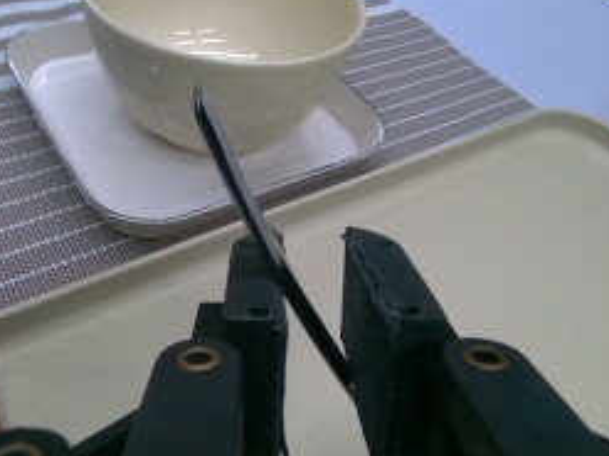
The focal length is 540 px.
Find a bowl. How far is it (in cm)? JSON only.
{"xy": [235, 20], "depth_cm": 27.3}
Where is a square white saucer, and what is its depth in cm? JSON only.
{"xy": [149, 183], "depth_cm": 23.0}
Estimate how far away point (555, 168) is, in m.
0.287
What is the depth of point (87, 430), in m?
0.159
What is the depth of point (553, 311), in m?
0.220
